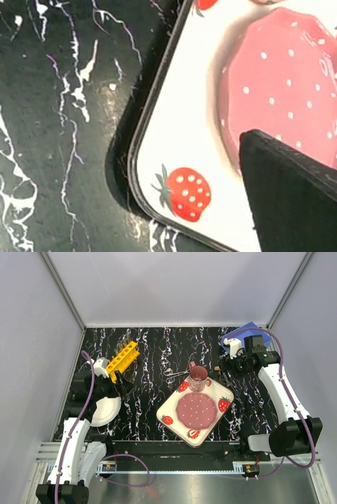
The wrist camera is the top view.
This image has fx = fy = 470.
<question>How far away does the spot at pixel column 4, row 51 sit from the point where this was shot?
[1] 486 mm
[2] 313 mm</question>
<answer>[2] 313 mm</answer>
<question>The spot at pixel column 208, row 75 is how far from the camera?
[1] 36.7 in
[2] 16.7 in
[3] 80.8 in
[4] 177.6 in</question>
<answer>[2] 16.7 in</answer>
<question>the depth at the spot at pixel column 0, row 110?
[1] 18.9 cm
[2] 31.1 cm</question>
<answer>[2] 31.1 cm</answer>
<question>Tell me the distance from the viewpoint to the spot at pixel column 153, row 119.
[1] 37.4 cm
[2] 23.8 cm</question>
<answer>[1] 37.4 cm</answer>
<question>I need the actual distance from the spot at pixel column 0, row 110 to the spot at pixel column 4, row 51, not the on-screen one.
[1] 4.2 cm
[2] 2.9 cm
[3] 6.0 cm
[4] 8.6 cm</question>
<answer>[1] 4.2 cm</answer>
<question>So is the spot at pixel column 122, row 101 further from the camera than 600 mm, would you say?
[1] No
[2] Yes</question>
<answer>[1] No</answer>
